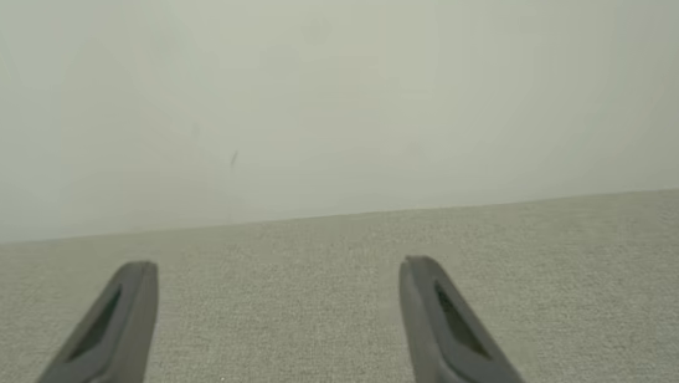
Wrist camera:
Range to the point at (329, 67)? Use a full sentence. Answer: In camera coordinates, the point at (329, 67) has a depth of 23.4 inches.
How far does the camera sit from the point at (171, 185)? Use a full sentence. Answer: The image puts the point at (171, 185) at a depth of 25.3 inches.
I'd like the distance from the camera to the point at (647, 341). Use a full sentence. Answer: In camera coordinates, the point at (647, 341) has a depth of 12.0 inches.
